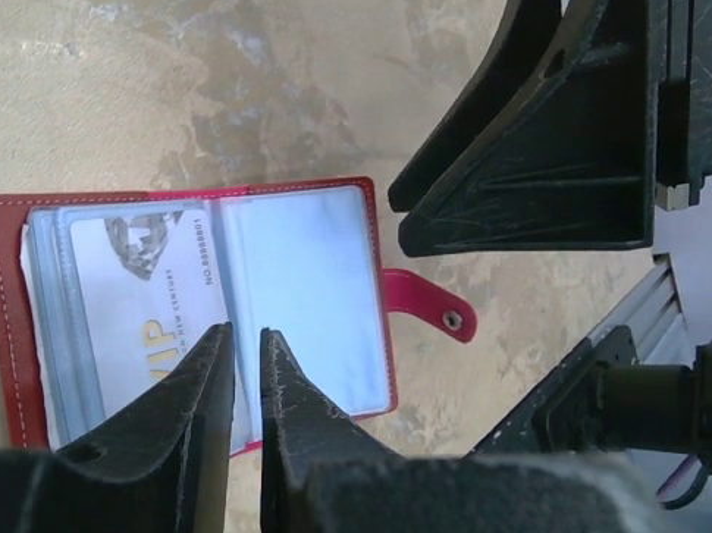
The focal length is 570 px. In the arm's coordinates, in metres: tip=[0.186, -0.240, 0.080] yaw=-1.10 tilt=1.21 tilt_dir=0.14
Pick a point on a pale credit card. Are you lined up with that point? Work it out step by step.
Pale credit card: pixel (143, 279)
Going straight down, the gripper lands at: (143, 351)
Offset right in the picture ≈ -0.003 m
Offset up in the picture ≈ 0.024 m
Picture right, in the arm's axes = (cos(yaw), sin(yaw)) = (cos(-1.10), sin(-1.10)) = (0.454, -0.891)
Picture up, in the arm's axes = (-sin(yaw), cos(yaw)) = (0.891, 0.454)
Move = offset right * picture right + offset up * picture up = -0.003 * (0.454, -0.891) + 0.024 * (0.891, 0.454) = (0.020, 0.014) m
Target = tip + move = (0.186, -0.240) + (0.020, 0.014) = (0.206, -0.226) m
Length of the move = sqrt(0.020^2 + 0.014^2) = 0.024 m
Lined up (within 0.02 m)? 0.024 >= 0.02, so no
